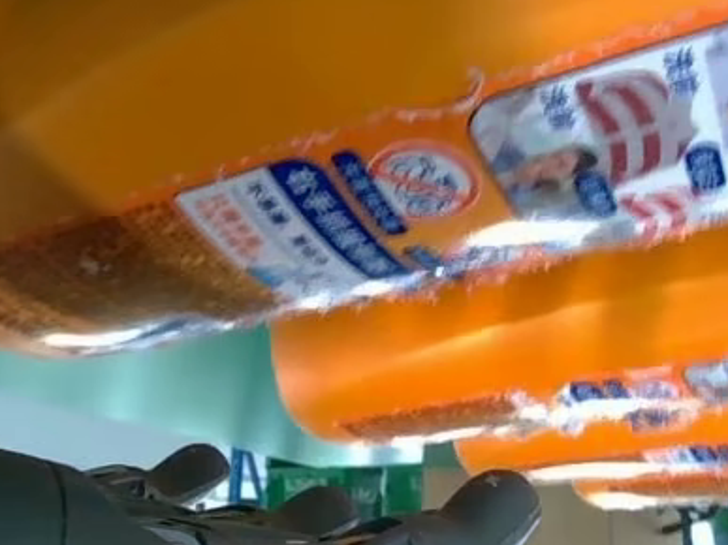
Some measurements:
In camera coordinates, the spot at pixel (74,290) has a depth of 150 millimeters.
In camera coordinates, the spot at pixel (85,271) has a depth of 145 millimeters.
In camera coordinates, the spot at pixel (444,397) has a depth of 241 millimeters.
